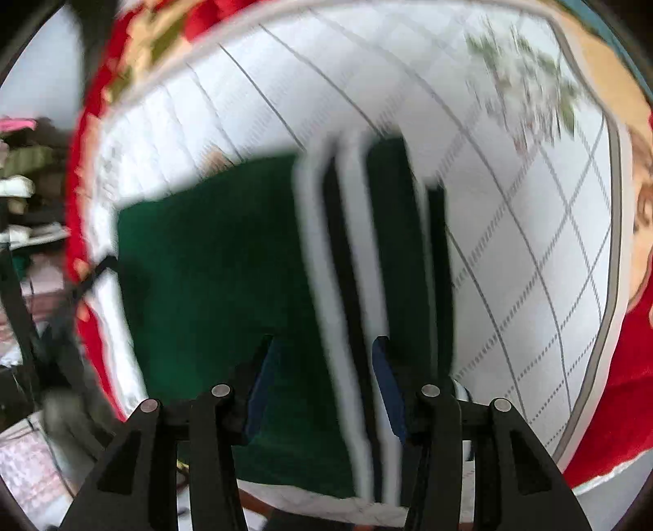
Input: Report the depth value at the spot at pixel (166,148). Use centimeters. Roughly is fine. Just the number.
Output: 20
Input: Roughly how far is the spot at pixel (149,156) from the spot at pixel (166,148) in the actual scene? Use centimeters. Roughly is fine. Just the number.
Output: 4
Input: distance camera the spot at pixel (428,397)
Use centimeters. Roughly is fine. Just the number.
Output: 7
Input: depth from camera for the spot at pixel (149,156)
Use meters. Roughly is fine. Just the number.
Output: 0.21
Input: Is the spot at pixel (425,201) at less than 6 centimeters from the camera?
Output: Nope.
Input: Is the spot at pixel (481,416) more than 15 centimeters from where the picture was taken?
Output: Nope.
